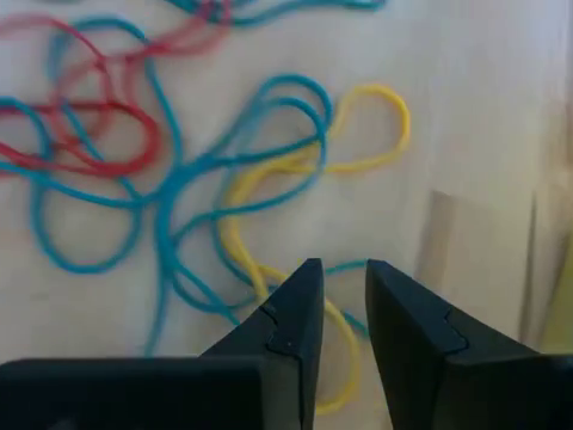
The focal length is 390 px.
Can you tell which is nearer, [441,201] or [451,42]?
[441,201]

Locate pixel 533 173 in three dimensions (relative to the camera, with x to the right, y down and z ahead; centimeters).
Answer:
(10.2, -1.7, 15.3)

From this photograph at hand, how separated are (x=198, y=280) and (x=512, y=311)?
0.11 meters

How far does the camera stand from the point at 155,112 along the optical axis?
5.40 inches

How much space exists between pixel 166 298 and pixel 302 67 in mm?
97

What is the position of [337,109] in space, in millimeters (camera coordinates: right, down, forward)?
(20, -40, 148)

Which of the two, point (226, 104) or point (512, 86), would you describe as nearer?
point (226, 104)

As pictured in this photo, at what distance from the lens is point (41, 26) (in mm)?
140

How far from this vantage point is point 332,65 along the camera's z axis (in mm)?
153

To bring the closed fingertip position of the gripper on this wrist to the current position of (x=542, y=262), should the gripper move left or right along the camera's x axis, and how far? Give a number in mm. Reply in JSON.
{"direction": "right", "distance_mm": 81}

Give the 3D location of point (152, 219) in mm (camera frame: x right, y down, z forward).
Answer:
(-43, 1, 127)

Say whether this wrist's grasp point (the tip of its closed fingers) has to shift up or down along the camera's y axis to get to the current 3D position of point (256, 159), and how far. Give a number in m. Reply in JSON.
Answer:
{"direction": "up", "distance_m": 0.037}

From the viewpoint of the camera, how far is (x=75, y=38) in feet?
0.46

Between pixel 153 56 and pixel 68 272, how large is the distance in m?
0.08

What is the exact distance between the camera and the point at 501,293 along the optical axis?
0.451 ft

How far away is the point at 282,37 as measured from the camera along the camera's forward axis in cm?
15.3

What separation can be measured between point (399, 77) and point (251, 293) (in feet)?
0.34

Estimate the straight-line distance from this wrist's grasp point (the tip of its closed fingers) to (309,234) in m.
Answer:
0.03

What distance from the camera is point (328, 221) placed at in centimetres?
13.6

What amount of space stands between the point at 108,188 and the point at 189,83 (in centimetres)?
4.7

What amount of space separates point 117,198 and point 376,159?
91 mm

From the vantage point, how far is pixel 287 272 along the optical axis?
129mm

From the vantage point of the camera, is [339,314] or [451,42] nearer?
[339,314]

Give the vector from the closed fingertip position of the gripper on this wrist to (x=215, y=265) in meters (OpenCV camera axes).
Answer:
(-0.041, -0.002, 0.018)

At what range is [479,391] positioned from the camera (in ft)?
0.16
